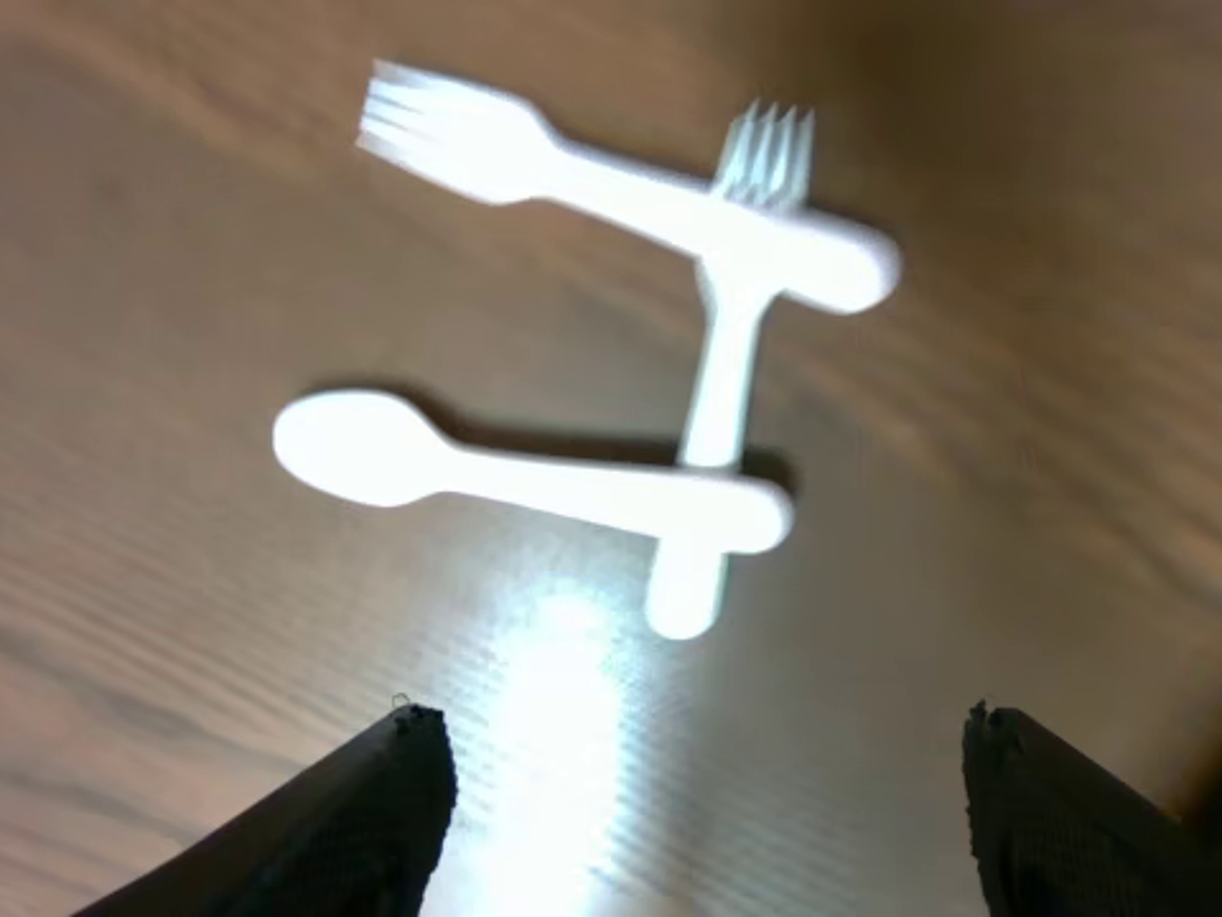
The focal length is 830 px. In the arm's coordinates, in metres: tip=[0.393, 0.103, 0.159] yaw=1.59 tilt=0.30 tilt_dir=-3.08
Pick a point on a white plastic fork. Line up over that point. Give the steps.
White plastic fork: at (451, 128)
Where the gripper would land: (702, 489)
Offset right in the image ≈ -0.075 m
Offset up in the image ≈ 0.105 m
Image right, in the arm's axes = (cos(yaw), sin(yaw)) = (cos(1.59), sin(1.59)) = (-0.019, 1.000)
Image up, in the arm's axes = (-sin(yaw), cos(yaw)) = (-1.000, -0.019)
Move = offset right * image right + offset up * image up = -0.075 * (-0.019, 1.000) + 0.105 * (-1.000, -0.019) = (-0.104, -0.077) m
Target = tip + move = (0.393, 0.103) + (-0.104, -0.077) = (0.289, 0.026) m
Distance to move = sqrt((-0.104)^2 + (-0.077)^2) = 0.129 m
Lined up already (within 0.02 m)? 0.129 >= 0.02, so no
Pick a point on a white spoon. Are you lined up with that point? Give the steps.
White spoon: at (362, 447)
Where the gripper would land: (702, 489)
Offset right in the image ≈ -0.105 m
Offset up in the image ≈ 0.011 m
Image right, in the arm's axes = (cos(yaw), sin(yaw)) = (cos(1.59), sin(1.59)) = (-0.019, 1.000)
Image up, in the arm's axes = (-sin(yaw), cos(yaw)) = (-1.000, -0.019)
Move = offset right * image right + offset up * image up = -0.105 * (-0.019, 1.000) + 0.011 * (-1.000, -0.019) = (-0.009, -0.105) m
Target = tip + move = (0.393, 0.103) + (-0.009, -0.105) = (0.384, -0.002) m
Distance to move = sqrt((-0.009)^2 + (-0.105)^2) = 0.105 m
Lined up (within 0.02 m)? 0.105 >= 0.02, so no
